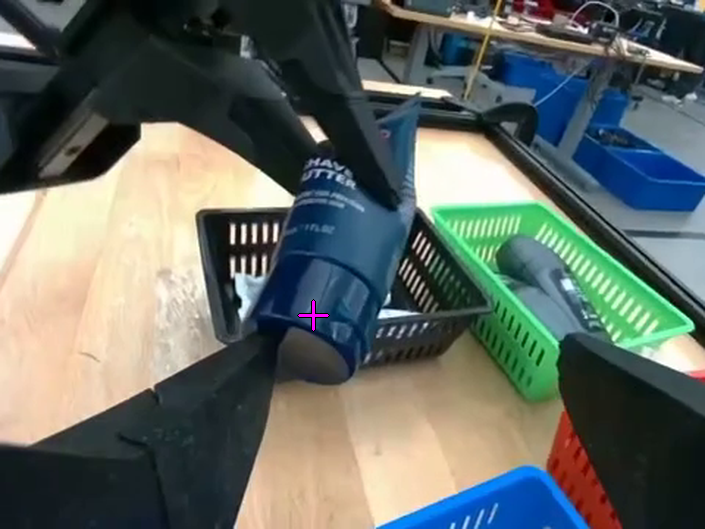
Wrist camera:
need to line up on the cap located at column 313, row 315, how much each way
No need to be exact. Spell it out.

two centimetres to the left, one centimetre up

